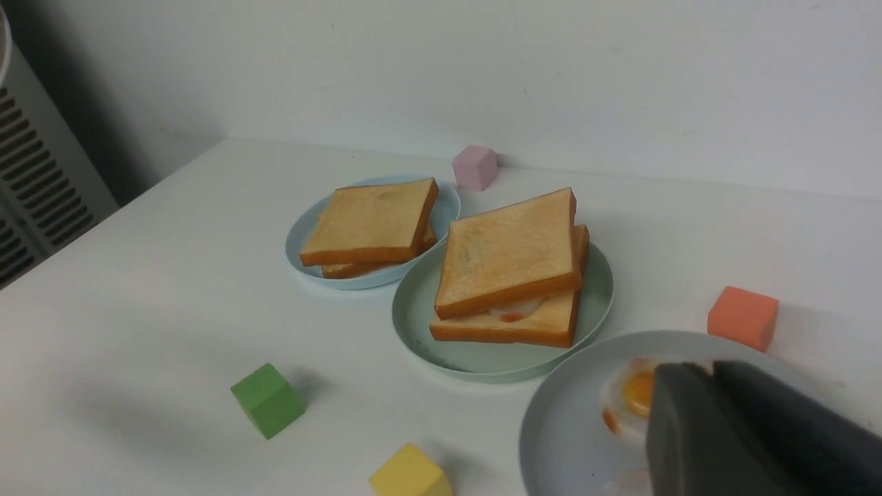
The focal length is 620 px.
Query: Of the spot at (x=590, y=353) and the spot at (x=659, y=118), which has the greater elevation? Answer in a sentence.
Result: Of the spot at (x=590, y=353) and the spot at (x=659, y=118), the spot at (x=659, y=118) is higher.
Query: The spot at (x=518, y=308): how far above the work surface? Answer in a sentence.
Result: The spot at (x=518, y=308) is 0.029 m above the work surface.
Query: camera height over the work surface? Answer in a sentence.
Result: The lens's height over the work surface is 0.360 m.
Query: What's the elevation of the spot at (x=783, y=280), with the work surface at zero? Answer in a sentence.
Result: Relative to the work surface, the height of the spot at (x=783, y=280) is 0.000 m.
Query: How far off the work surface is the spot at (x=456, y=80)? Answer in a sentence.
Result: Measured up from the work surface, the spot at (x=456, y=80) is at 0.101 m.
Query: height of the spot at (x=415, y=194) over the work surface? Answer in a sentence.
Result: The spot at (x=415, y=194) is 0.035 m above the work surface.
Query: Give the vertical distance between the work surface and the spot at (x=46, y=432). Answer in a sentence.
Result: The spot at (x=46, y=432) is 0.000 m above the work surface.
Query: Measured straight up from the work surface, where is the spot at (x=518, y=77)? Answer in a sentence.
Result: The spot at (x=518, y=77) is 0.105 m above the work surface.
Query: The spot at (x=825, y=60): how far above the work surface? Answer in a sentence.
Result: Measured up from the work surface, the spot at (x=825, y=60) is at 0.123 m.
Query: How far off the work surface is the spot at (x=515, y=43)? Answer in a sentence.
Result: Measured up from the work surface, the spot at (x=515, y=43) is at 0.141 m.
